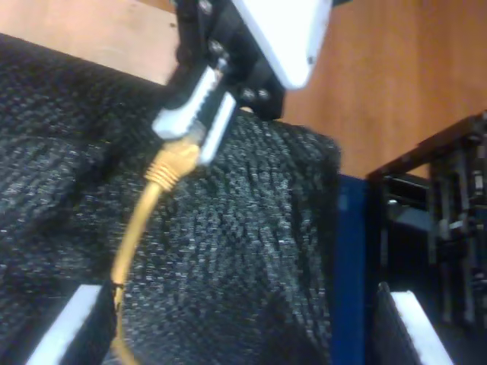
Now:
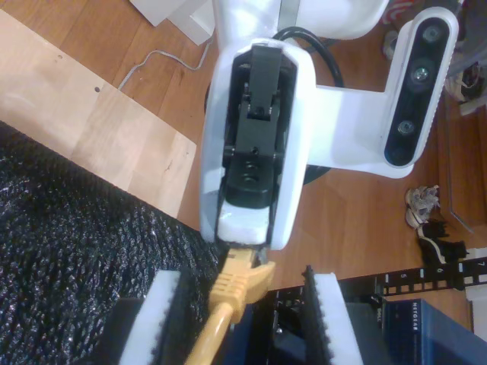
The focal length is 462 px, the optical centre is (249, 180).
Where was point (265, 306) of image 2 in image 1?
[375, 184]
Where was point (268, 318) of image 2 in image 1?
[380, 195]
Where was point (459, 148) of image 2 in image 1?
out of view
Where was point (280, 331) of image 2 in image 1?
[394, 204]
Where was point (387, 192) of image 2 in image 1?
out of view
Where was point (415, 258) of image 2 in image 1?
out of view
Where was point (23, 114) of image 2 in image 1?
[116, 62]
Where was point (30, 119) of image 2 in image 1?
[123, 64]
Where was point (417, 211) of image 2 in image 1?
out of view
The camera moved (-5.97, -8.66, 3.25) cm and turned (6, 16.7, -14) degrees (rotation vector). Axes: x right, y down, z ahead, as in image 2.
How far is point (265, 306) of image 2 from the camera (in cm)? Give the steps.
Same point in image 1: (375, 184)
Lens distortion: small
Without the rotation = (375, 184) rotated by (-6, -16.7, 14) degrees = (229, 245)
Parallax in y = 245 - 306 = -61 px
Pixels from centre = 245 - 180 = 65 px
Depth = (focal length * move down - pixels from centre * move ahead) / parallax = (462 * (-8.66) - 65 * 3.25) / (-61) = (-4000.92 - 211.25) / (-61) = -4212.17 / (-61) = 69.1 cm
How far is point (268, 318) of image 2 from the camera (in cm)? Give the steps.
Same point in image 1: (380, 195)
Lens distortion: small
Without the rotation = (380, 195) rotated by (-6, -16.7, 14) degrees = (231, 257)
Parallax in y = 257 - 318 = -61 px
Pixels from centre = 257 - 180 = 77 px
Depth = (focal length * move down - pixels from centre * move ahead) / parallax = (462 * (-8.66) - 77 * 3.25) / (-61) = (-4000.92 - 250.25) / (-61) = -4251.17 / (-61) = 69.7 cm
